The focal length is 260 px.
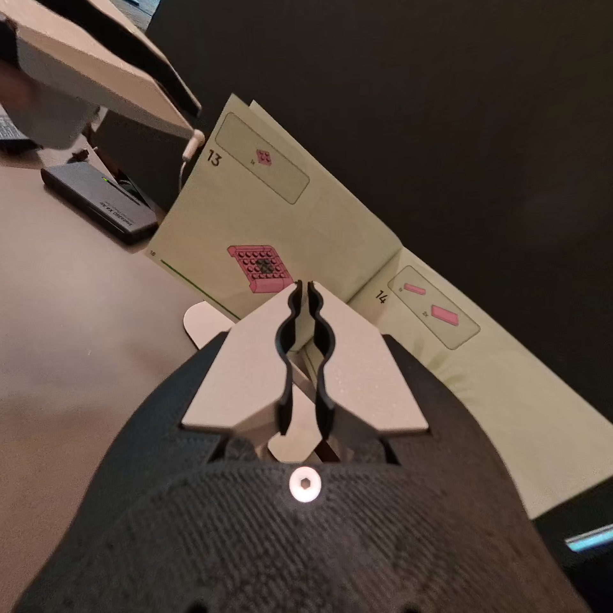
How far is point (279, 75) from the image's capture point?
0.162 m

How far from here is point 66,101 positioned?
0.116m

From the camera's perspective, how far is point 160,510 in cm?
4.6

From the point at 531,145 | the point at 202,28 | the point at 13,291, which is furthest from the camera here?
the point at 13,291

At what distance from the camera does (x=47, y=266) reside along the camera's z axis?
27.2 centimetres

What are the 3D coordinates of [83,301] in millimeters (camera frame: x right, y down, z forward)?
(-234, -5, 270)

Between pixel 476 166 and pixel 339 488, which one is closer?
pixel 339 488

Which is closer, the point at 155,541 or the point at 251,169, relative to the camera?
the point at 155,541

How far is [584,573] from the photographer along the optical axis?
0.407 metres

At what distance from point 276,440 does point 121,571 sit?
267 millimetres

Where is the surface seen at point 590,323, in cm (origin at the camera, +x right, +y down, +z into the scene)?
(15.6, 0.9, 14.1)

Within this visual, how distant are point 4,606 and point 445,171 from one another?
367mm

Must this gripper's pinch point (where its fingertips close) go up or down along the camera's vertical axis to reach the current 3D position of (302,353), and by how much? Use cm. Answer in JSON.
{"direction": "down", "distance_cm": 4.5}

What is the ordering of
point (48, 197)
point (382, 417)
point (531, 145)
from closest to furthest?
1. point (382, 417)
2. point (531, 145)
3. point (48, 197)

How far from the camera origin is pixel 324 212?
0.491 ft

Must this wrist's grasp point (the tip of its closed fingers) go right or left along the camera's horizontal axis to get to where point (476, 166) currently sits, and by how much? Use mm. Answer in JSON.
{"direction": "right", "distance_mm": 94}

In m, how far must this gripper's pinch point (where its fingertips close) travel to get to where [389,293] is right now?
0.050

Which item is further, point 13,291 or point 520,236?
point 13,291

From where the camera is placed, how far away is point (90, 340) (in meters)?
0.254

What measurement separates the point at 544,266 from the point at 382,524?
0.540 feet

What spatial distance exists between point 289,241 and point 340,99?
0.299 feet

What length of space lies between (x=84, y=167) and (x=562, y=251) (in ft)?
1.644

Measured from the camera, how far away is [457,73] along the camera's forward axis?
0.137 metres

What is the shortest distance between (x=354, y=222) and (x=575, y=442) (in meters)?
0.136

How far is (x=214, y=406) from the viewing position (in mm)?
68

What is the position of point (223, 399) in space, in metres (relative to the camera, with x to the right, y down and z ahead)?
(-0.023, 0.026, 0.070)

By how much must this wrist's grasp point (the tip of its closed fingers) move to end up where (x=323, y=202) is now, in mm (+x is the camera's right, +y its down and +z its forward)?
(10, -45, -4)
